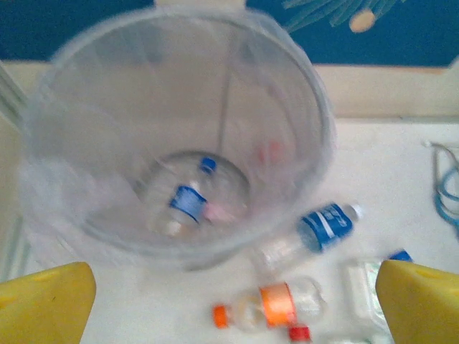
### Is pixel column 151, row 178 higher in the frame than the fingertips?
yes

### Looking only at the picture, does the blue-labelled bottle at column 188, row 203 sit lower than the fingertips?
no

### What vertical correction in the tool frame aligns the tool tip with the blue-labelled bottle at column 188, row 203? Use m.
0.163 meters down

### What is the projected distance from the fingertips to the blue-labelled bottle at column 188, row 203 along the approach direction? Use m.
approximately 0.305 meters

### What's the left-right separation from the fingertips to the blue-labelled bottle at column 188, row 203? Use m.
0.069 meters to the left

